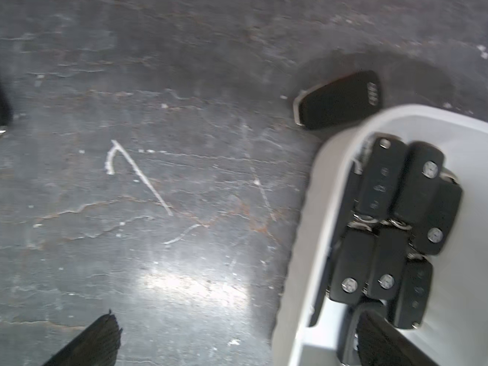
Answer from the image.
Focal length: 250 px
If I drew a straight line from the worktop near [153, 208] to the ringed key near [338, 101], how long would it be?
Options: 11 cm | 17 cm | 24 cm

17 cm

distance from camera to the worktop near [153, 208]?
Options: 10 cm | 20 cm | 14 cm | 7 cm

20 cm

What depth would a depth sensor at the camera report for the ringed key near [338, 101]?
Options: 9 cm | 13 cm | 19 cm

19 cm

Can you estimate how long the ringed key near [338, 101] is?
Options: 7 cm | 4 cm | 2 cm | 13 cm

7 cm

